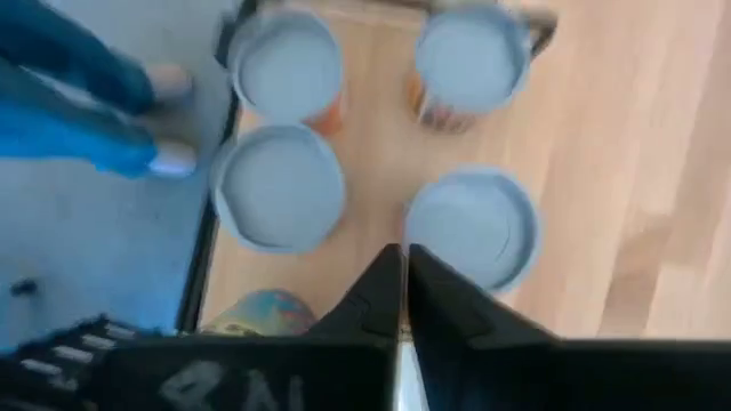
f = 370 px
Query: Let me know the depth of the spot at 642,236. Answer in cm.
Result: Somewhere near 39.6 cm.
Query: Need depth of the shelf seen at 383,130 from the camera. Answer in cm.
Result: About 25.9 cm from the camera.
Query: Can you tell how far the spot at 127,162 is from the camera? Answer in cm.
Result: The camera is 105.1 cm from the spot at 127,162.
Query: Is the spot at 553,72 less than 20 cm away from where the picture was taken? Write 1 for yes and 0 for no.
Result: 0
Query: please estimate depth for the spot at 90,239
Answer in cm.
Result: About 123.0 cm from the camera.
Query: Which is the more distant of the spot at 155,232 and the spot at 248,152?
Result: The more distant is the spot at 155,232.
